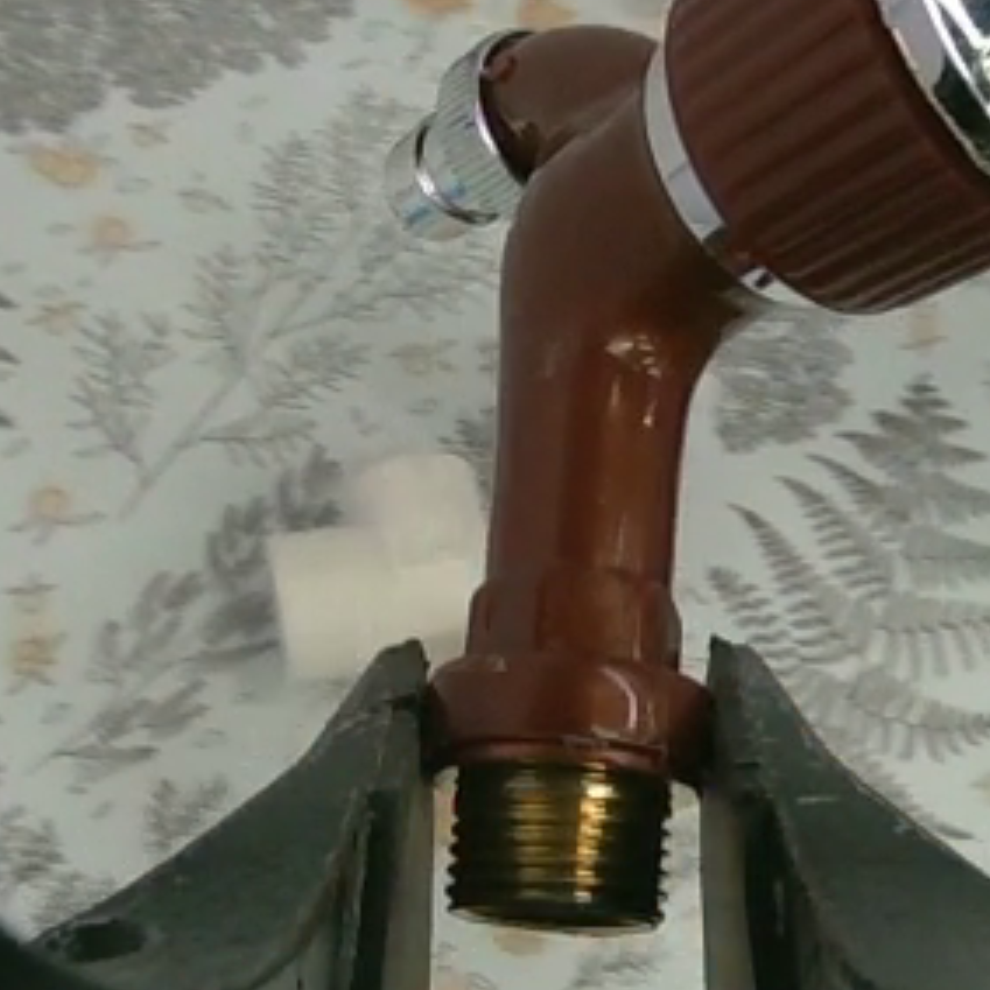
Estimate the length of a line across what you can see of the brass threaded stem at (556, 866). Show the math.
True size: about 1.5 cm
Edge pixels: (551, 927), (565, 763)
Size in pixels = sqrt((565 - 551)^2 + (927 - 763)^2) = 165 px
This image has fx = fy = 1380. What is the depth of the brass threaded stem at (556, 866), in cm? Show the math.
Distance from the camera = focal length * true size / size in pixels = 1380 * 1.5 / 165 = 12.5 cm
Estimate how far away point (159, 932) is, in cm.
7.7
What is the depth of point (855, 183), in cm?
10.8
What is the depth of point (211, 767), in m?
0.34
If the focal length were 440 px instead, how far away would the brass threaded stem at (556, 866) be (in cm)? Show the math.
Distance from the camera = focal length * true size / size in pixels = 440 * 1.5 / 165 = 4.0 cm
